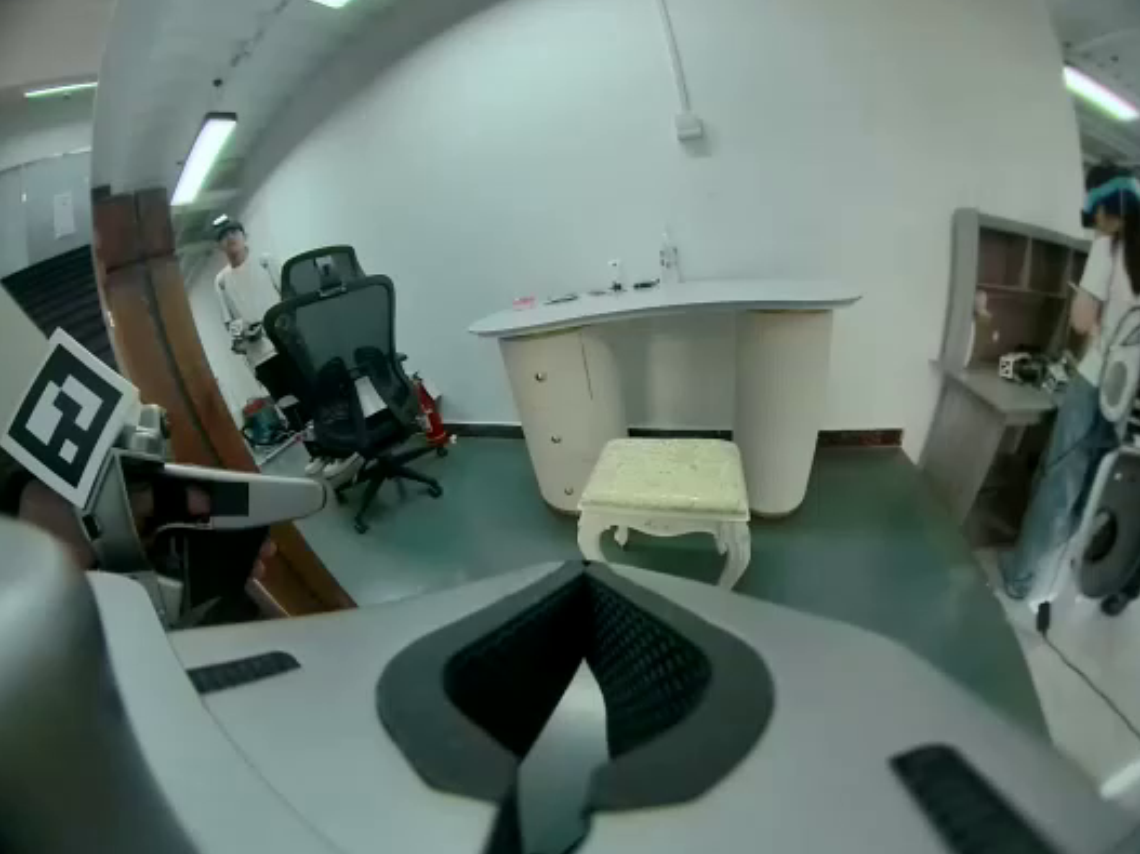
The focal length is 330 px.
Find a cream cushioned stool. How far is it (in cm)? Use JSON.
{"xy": [669, 476], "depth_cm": 66.8}
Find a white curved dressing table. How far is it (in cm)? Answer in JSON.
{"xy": [669, 303], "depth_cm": 75.6}
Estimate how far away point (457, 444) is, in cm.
182.7
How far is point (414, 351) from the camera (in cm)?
171.8
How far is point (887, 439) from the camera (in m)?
1.121
